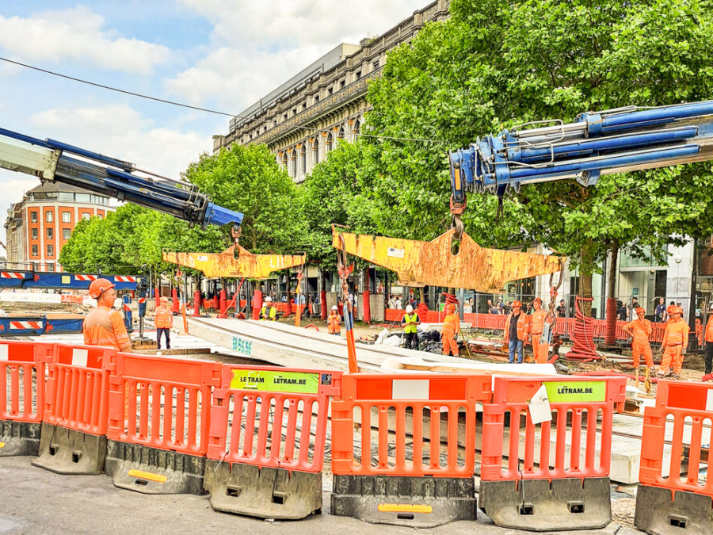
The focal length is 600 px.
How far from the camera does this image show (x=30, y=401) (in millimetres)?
6547

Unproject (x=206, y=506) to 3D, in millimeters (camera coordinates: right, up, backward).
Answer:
(-1285, -2039, -5155)

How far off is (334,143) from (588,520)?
44110 millimetres

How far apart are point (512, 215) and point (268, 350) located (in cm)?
745

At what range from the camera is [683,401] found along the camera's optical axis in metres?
4.96

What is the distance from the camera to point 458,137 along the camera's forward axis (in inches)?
620

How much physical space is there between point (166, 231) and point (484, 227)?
27.6 meters

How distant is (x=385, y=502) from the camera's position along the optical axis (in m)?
5.00

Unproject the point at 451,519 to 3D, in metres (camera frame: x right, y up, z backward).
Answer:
(0.78, -2.07, -4.97)

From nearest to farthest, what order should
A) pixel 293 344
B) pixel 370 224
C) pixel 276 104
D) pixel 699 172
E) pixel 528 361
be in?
pixel 293 344 → pixel 699 172 → pixel 528 361 → pixel 370 224 → pixel 276 104

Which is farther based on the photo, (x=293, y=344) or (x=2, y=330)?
(x=2, y=330)

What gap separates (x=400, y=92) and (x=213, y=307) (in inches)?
999

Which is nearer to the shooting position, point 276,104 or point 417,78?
point 417,78

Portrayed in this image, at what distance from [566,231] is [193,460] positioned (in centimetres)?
1140

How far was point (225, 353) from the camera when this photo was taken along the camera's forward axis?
16485 mm

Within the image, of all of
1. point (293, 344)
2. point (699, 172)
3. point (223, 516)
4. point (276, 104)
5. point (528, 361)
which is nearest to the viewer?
point (223, 516)

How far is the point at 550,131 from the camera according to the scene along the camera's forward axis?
6536mm

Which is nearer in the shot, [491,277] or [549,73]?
[491,277]

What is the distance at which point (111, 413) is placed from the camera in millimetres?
5879

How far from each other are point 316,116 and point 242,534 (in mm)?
46078

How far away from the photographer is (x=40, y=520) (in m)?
4.67

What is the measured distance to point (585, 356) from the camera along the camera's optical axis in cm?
1732

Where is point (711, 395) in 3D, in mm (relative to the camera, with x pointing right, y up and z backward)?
(2825, -1017, -4858)
